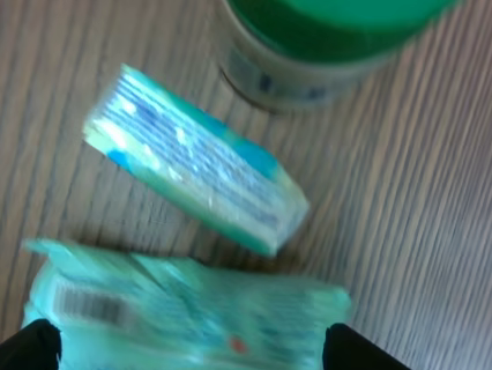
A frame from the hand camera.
how much do we shift the wrist sideways to center the fingers on the barcode
Use inches.
left: 1.7 inches
Give me the in-plane correction for aiming the gripper at the teal packet at (222,178). Use inches.
right: 0.3 inches, up: 1.1 inches
Gripper pointing at the green packet at (194,338) with under 2 inches of offset from its axis?
yes
how far do the fingers have to go forward to get to the green packet at (194,338)
Use inches.
1.6 inches
fingertips to the barcode, forward component along the gripper's axis only, in inches?
1.8 inches
The teal packet at (222,178): how far in front of the fingers, along the direction the hand points, in inches?
1.6 inches
